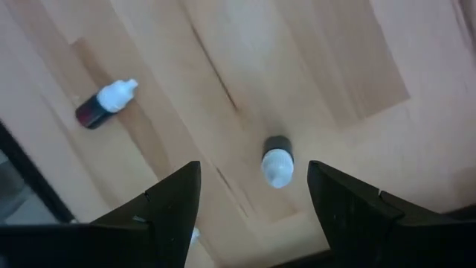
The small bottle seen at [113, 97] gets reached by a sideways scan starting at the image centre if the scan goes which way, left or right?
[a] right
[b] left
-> b
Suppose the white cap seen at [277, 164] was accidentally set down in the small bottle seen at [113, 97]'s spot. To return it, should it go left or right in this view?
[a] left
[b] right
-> b
